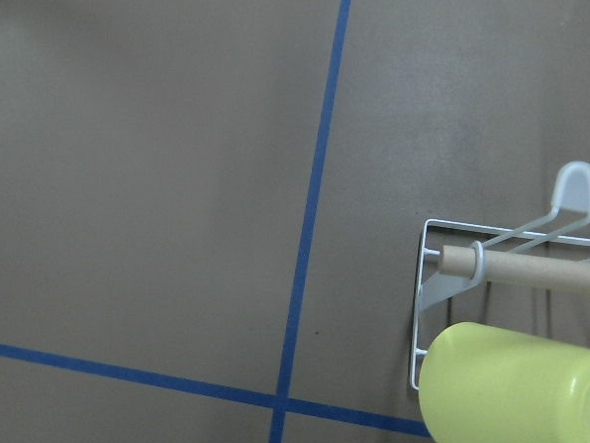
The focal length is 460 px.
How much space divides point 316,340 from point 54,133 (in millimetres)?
326

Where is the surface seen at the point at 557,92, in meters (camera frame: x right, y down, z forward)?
(0.230, -0.113, 0.401)

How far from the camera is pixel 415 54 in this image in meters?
0.428

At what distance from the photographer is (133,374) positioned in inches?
14.87

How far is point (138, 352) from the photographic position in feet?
1.253

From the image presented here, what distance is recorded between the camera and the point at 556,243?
0.366 meters

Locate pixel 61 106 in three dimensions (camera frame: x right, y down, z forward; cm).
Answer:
(-23.6, -11.6, 45.9)

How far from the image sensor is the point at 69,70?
18.49 inches

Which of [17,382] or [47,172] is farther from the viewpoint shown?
[47,172]

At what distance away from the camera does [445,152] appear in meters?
0.398

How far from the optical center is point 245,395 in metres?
0.363

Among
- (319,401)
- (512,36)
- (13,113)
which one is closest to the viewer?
(319,401)

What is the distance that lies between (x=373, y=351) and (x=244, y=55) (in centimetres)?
30.2

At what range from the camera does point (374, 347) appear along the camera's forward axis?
361 millimetres

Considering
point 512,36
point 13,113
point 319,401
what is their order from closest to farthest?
1. point 319,401
2. point 512,36
3. point 13,113

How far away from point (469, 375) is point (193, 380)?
22.6cm

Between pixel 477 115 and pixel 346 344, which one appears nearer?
pixel 346 344

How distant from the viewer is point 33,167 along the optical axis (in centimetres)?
44.3

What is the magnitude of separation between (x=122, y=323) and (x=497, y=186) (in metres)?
0.337

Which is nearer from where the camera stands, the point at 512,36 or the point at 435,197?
the point at 435,197

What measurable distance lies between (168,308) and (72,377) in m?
0.097

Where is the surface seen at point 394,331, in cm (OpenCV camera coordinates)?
(7.8, 8.6, 36.2)

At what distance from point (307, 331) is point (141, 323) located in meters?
0.142
